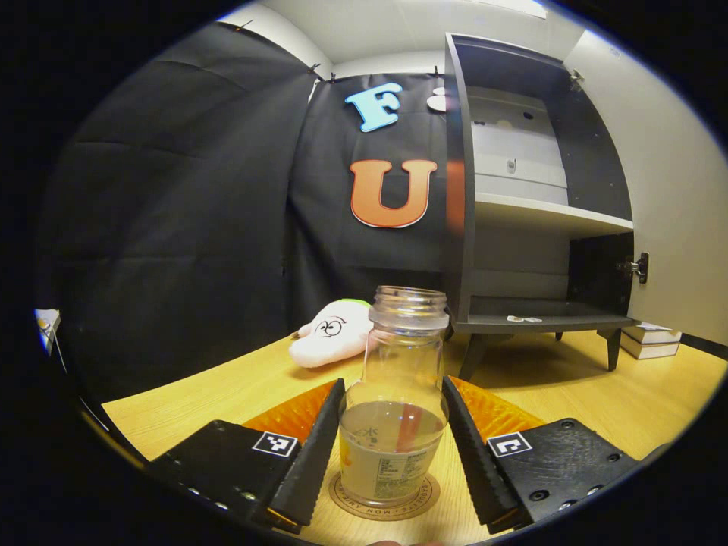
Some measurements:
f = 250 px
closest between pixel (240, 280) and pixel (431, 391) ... pixel (431, 391)
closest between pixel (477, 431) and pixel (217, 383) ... pixel (477, 431)
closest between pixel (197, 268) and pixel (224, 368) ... pixel (224, 368)
